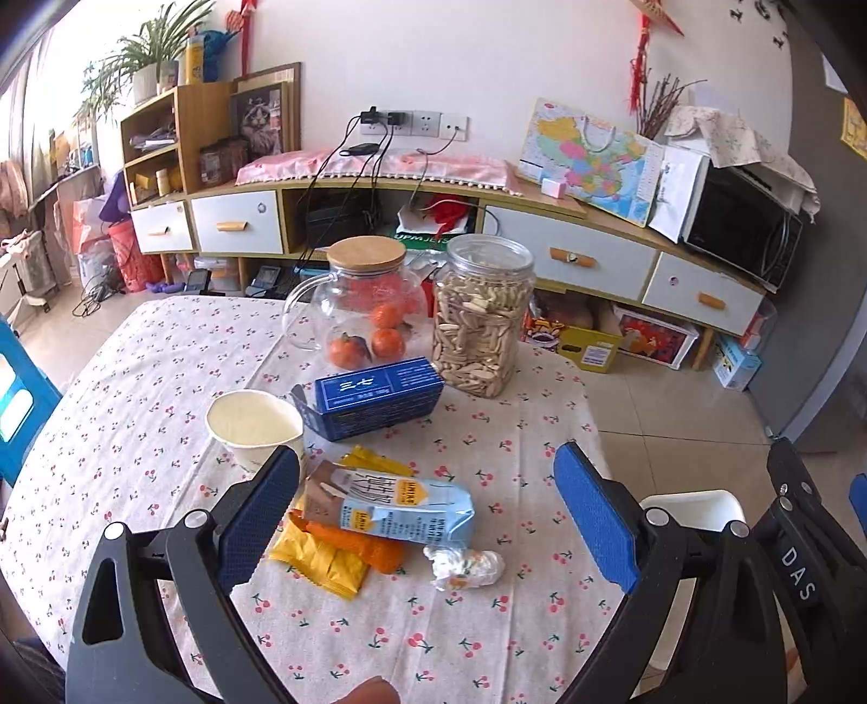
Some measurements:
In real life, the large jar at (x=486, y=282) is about 0.166 meters long.
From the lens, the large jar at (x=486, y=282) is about 0.286 meters away.
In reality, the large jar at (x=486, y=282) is 0.085 meters wide.
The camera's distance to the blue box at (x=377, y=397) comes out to 0.279 meters.
